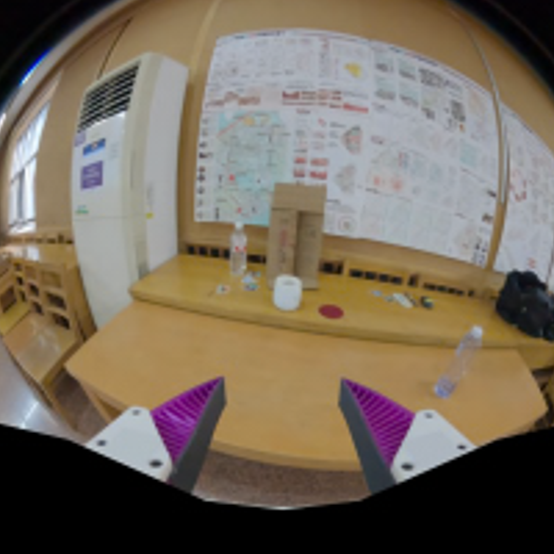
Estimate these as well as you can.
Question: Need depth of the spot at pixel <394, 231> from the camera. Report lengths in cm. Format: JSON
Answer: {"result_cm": 107.5}

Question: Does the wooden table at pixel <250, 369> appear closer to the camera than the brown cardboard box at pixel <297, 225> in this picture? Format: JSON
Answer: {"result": true}

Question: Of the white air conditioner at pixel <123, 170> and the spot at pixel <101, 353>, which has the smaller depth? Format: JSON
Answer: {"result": "spot at pixel <101, 353>"}

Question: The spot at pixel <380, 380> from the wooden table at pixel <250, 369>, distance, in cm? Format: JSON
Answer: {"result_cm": 37.1}

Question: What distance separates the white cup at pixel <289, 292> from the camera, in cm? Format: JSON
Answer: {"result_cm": 78.3}

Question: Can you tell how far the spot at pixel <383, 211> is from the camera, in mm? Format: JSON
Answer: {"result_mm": 1052}

